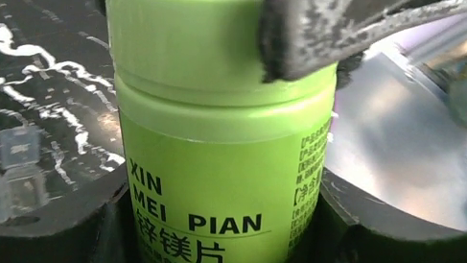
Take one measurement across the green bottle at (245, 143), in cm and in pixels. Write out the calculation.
True size ≈ 4.5 cm
Opposite edges: (126, 157), (326, 135)
Size in pixels = sqrt((326 - 126)^2 + (157 - 135)^2) = 201 px
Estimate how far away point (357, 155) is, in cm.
55.3
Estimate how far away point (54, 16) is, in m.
0.40
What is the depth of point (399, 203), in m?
0.56
